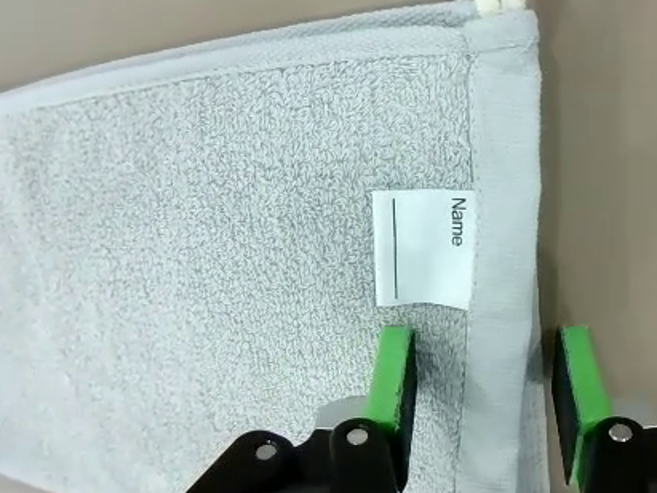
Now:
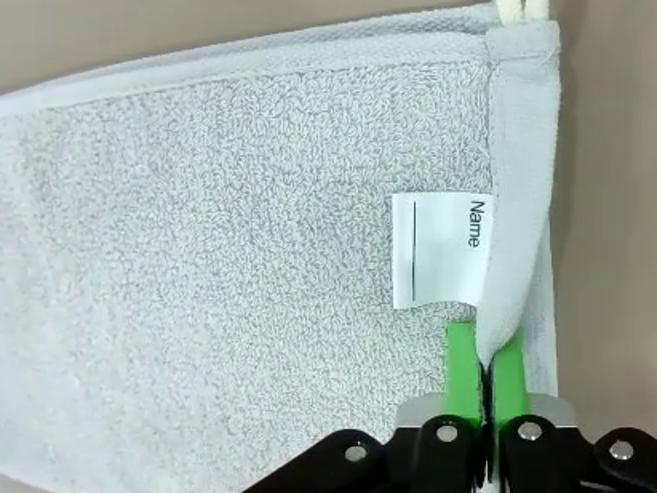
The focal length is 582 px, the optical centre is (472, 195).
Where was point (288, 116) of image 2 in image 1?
[269, 111]
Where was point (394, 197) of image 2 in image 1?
[374, 193]
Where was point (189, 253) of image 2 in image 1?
[173, 250]
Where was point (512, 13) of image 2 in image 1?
[489, 4]
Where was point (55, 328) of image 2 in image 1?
[45, 326]
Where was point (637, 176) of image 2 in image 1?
[619, 170]
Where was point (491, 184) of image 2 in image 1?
[472, 179]
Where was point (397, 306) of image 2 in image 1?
[379, 303]
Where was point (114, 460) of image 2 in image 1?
[104, 457]
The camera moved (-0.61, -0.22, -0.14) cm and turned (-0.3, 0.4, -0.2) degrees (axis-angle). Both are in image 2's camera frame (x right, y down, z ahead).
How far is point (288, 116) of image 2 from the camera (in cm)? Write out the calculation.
In image 1: (269, 111)
Lens distortion: too large to triangulate
Depth: about 15.1 cm
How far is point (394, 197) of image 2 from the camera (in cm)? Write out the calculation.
In image 1: (374, 193)
Lens distortion: small
Without the rotation = (374, 193) rotated by (0.3, -0.4, 0.2) degrees = (370, 190)
Parallax in x = 370 - 394 = -24 px
Pixels from centre = 370 - 472 = -102 px
Depth = (focal length * move right - pixels from centre * move ahead) / parallax = (582 * (-0.61) - (-102) * (-0.14)) / (-24) = (-355.02 - 14.28) / (-24) = -369.3 / (-24) = 15.4 cm
